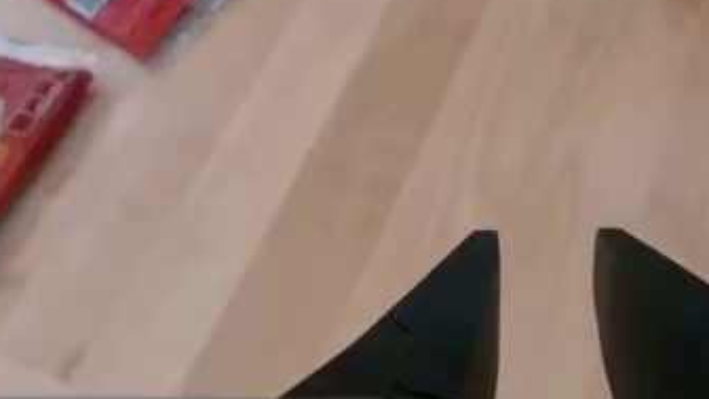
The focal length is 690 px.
**Between the point at x=64, y=313 and the point at x=581, y=131, which is at greater depth? Answer in a sentence.**
In terms of distance to the camera, between the point at x=64, y=313 and the point at x=581, y=131 the larger belongs to the point at x=64, y=313.

**If I'm looking through this camera, how far away is the point at x=676, y=15? Answer in a sentence.**
From the lens, the point at x=676, y=15 is about 266 mm away.

**From the camera's point of view, is the point at x=484, y=102 more than 200 mm away?**
yes

**How far is the point at x=1, y=376 from me, looking through this camera? Answer in a sentence.**
The camera is separated from the point at x=1, y=376 by 297 mm.

